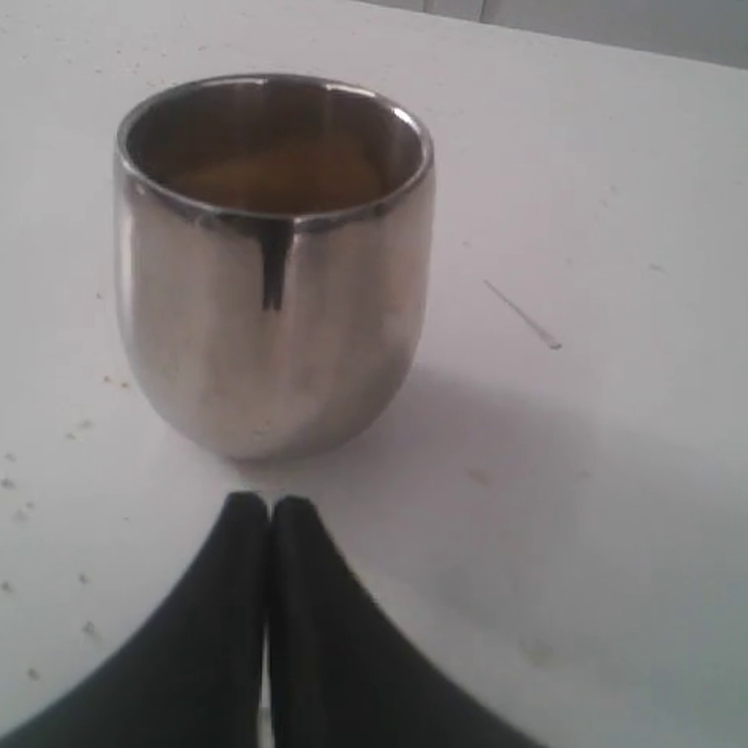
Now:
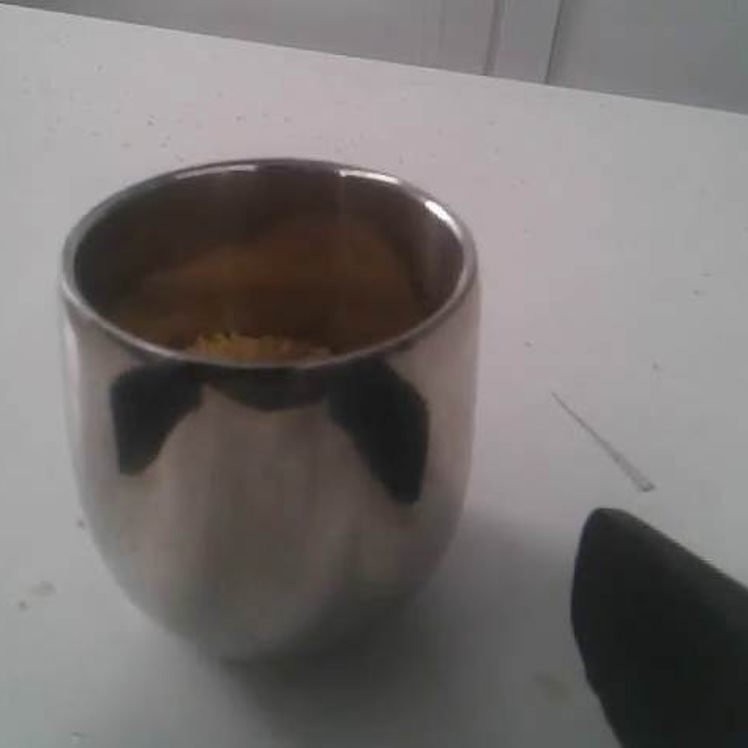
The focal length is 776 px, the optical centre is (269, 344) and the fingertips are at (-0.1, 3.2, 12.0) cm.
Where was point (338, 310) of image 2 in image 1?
[322, 202]
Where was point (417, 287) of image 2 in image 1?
[384, 182]
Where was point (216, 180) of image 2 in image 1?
[233, 90]
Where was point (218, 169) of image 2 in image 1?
[233, 81]
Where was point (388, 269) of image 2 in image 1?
[361, 171]
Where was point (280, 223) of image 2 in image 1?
[278, 128]
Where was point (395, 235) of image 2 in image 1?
[367, 142]
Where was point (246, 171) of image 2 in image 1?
[255, 84]
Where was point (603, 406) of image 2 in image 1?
[525, 289]
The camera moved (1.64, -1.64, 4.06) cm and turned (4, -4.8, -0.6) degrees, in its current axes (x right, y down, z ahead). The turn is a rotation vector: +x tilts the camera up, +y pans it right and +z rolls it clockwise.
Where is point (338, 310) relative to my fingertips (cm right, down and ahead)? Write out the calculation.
In image 1: (322, 202)
Lens distortion: small
With the camera's turn undone = (322, 202) rotated by (-4, 4.8, 0.6) degrees = (388, 257)
Parallax in y = 257 − 310 = -53 px
Pixels from centre = 257 − 344 = -87 px
Depth = (focal length × move down − pixels from centre × move ahead) ÷ parallax = (776 × (-1.64) − (-87) × 4.06) ÷ (-53) = (-1272.64 − (-353.22)) ÷ (-53) = -919.42 ÷ (-53) = 17.3 cm
Right of the camera = (x − centre x) × depth ÷ focal length = (338 − 269) × 17.3 ÷ 776 = 1.5 cm
Down from the camera = (y − centre y) × depth ÷ focal length = (310 − 344) × 17.3 ÷ 776 = -0.8 cm
From the fingertips = (right, down, depth) − fingertips = (1.5, -0.8, 17.3) − (-0.1, 3.2, 12.0) = (1.6, -4.0, 5.3) cm
Between the fingers? no
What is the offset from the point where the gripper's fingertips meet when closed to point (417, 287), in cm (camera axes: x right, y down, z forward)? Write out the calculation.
In image 1: (384, 182)
Lens distortion: small
With the camera's turn undone = (384, 182) rotated by (-4, 4.8, 0.6) degrees = (451, 237)
Parallax in y = 237 − 287 = -50 px
Pixels from centre = 237 − 344 = -107 px
Depth = (focal length × move down − pixels from centre × move ahead) ÷ parallax = (776 × (-1.64) − (-107) × 4.06) ÷ (-50) = (-1272.64 − (-434.42)) ÷ (-50) = -838.22 ÷ (-50) = 16.8 cm
Right of the camera = (x − centre x) × depth ÷ focal length = (417 − 269) × 16.8 ÷ 776 = 3.2 cm
Down from the camera = (y − centre y) × depth ÷ focal length = (287 − 344) × 16.8 ÷ 776 = -1.2 cm
From the fingertips = (right, down, depth) − fingertips = (3.2, -1.2, 16.8) − (-0.1, 3.2, 12.0) = (3.3, -4.4, 4.8) cm
Between the fingers? no
